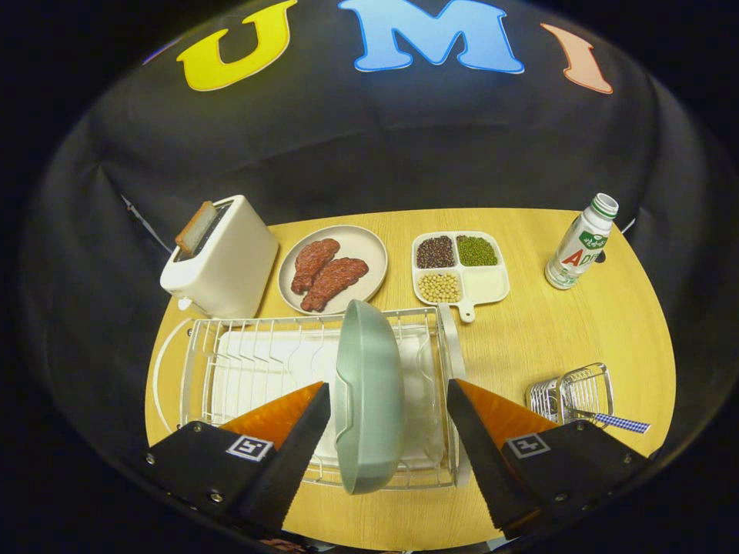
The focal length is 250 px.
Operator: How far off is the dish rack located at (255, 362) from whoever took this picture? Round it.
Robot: 34 centimetres
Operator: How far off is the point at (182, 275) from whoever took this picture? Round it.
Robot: 29 centimetres
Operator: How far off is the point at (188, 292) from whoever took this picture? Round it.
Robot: 29 centimetres
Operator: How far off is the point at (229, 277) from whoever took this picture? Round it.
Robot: 35 centimetres
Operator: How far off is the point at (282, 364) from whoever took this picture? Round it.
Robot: 33 centimetres
